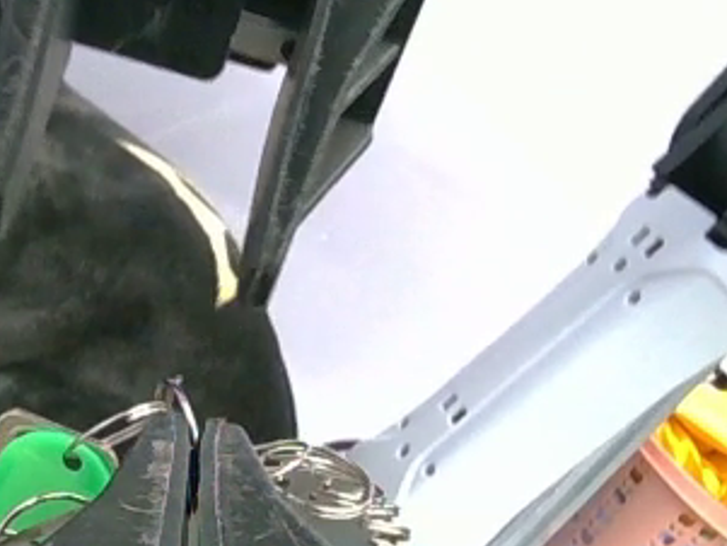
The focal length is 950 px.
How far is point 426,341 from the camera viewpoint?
77.0cm

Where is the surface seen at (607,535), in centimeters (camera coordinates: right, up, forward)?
(20.2, -22.1, 82.8)

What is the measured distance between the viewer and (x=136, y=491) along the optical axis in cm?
10.4

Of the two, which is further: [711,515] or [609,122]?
[711,515]

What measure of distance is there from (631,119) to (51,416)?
0.501 meters

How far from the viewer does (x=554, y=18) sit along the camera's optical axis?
2.264 ft

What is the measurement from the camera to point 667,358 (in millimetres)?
407

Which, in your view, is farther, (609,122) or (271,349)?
(609,122)

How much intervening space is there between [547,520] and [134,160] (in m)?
0.509

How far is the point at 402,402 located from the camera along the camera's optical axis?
78.7 cm

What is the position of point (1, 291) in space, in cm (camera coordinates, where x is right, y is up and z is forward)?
(-15.4, -0.7, 38.7)

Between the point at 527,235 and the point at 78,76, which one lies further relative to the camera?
the point at 527,235

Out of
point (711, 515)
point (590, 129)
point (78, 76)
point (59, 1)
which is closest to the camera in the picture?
point (59, 1)

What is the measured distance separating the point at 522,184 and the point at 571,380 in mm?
338

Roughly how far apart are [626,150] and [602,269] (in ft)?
1.102

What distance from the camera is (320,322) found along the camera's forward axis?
2.467ft

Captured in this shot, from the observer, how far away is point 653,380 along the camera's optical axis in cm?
41.0

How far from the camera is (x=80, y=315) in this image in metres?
0.393

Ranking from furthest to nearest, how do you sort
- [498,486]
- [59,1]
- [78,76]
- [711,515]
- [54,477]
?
[711,515] → [78,76] → [498,486] → [59,1] → [54,477]

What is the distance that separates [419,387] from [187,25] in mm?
590

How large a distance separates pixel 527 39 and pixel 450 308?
205 millimetres

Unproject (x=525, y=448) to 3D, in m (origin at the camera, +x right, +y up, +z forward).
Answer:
(0.068, -0.076, 0.420)

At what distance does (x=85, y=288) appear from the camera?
15.64 inches
